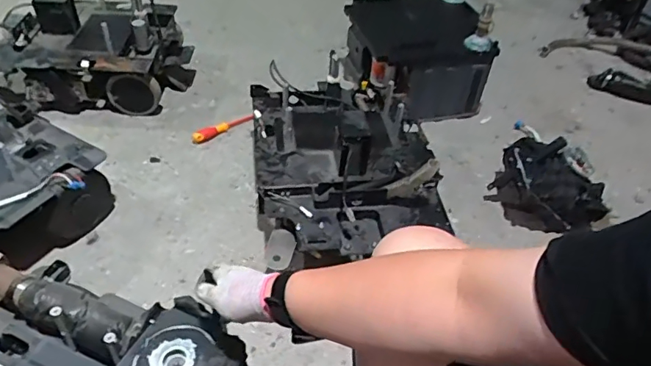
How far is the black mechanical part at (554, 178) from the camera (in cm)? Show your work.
Opposite edges: (487, 186), (604, 186)
Physical size ~ 30.1 cm
Size in pixels = 604 - 487 = 117 px
Focal length ~ 510 px
Distance from the camera = focal length * physical size / size in pixels = 510 * 30.1 / 117 = 131.2 cm
